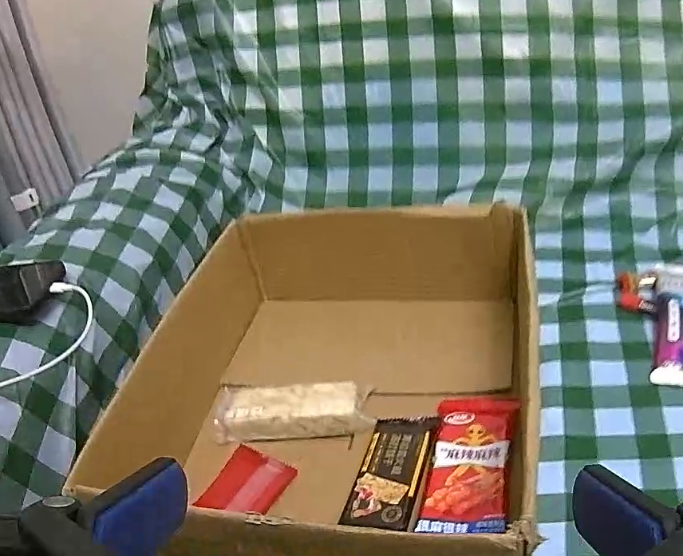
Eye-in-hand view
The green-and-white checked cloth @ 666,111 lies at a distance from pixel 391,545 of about 60.5cm.
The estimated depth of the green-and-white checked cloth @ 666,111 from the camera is 61.7cm.
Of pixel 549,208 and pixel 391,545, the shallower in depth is pixel 391,545.
